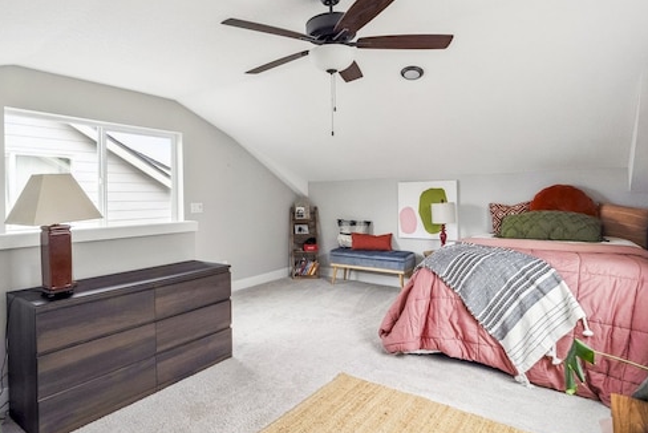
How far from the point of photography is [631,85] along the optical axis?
315 centimetres

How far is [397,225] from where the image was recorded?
17.7 ft

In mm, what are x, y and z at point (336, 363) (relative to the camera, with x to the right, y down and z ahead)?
(80, 1083, 3001)

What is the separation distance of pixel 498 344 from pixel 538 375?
270 mm

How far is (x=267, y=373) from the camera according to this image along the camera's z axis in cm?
281

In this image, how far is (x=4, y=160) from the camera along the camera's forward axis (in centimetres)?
297

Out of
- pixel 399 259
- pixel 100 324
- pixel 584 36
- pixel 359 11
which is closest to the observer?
pixel 359 11

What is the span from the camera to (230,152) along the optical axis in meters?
4.99

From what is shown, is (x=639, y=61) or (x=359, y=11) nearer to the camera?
(x=359, y=11)

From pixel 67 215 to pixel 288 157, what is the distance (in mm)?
3469

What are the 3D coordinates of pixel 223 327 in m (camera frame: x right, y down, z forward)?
(-0.77, 0.84, 2.97)

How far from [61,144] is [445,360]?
3.79m

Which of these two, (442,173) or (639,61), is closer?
(639,61)

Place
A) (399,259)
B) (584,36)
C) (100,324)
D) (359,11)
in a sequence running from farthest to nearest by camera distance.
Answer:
1. (399,259)
2. (584,36)
3. (100,324)
4. (359,11)

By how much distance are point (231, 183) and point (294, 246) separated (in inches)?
57.2

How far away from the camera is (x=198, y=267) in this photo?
9.63 feet

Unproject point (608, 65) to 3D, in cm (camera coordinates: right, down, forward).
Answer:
(204, -110, 298)

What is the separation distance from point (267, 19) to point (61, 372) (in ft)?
7.92

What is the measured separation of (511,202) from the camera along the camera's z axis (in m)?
4.64

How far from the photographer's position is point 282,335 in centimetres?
355

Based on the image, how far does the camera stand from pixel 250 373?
2.80m

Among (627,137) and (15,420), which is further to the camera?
(627,137)

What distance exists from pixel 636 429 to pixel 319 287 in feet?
13.3
